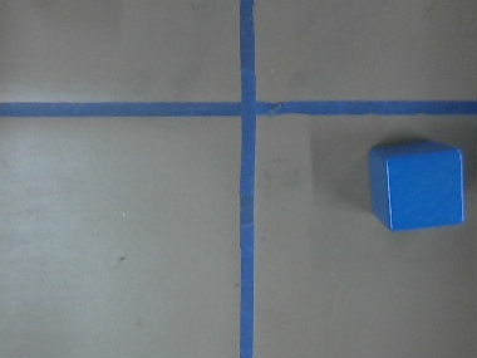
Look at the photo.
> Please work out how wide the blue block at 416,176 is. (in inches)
Best guess: 2.3 inches.
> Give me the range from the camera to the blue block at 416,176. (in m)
Roughly 0.372 meters from the viewpoint.
